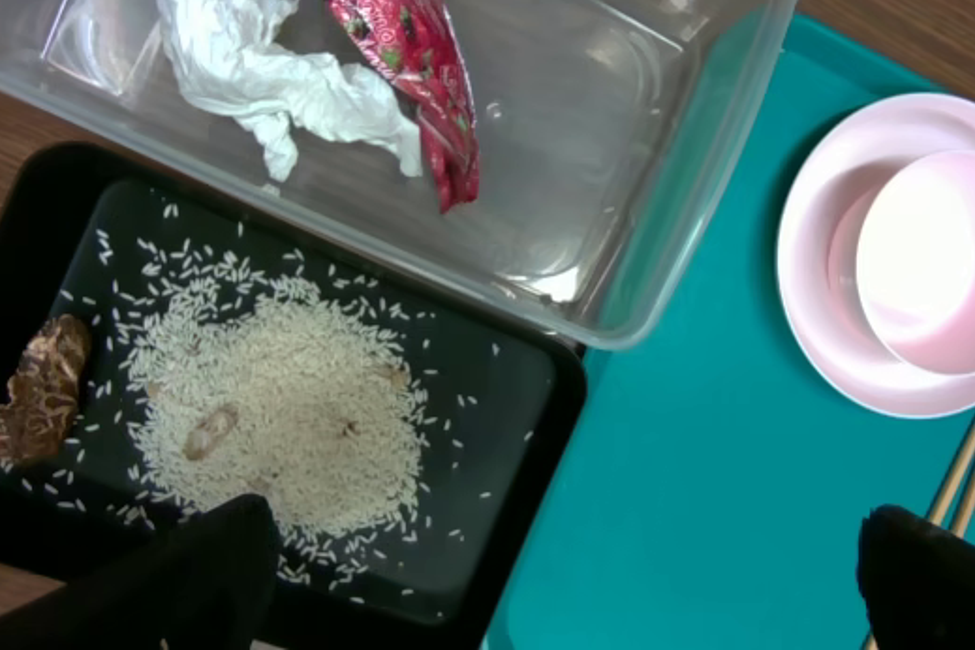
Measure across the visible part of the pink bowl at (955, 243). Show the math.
Real span ~ 12.2 cm
Opposite edges: (956, 151), (956, 374)
Span in the image = 374 - 151 = 223 px
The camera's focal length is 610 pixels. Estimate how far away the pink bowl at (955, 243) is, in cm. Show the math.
Depth = focal length * real span / span in the image = 610 * 12.2 / 223 = 33.4 cm
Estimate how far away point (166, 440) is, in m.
0.308
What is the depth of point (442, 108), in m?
0.291
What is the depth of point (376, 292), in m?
0.322
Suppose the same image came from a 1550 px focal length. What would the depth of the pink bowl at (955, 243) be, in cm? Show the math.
Depth = focal length * real span / span in the image = 1550 * 12.2 / 223 = 84.8 cm
